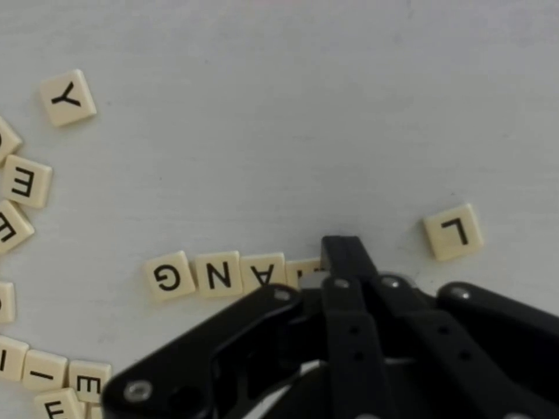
Query: For this image, is point (315, 103) less than 20 cm away from the camera?
Result: Yes
Query: Depth to the partly hidden tile seen at (303, 269), please. No need to be exact.
Result: The camera is 18 cm from the partly hidden tile seen at (303, 269).
Query: From where this photo was taken, how far away is point (202, 209)? No need to be exact.
Result: About 18 cm.
Query: Find the distance between point (8, 358) and the camera. No need to be exact.
Result: The camera is 19 cm from point (8, 358).
Query: Can you tell how far point (35, 370) is from the camera? No need to be exact.
Result: About 19 cm from the camera.
Query: Tell me the distance from the camera to point (112, 117). No need to be exact.
Result: It's about 17 cm away.
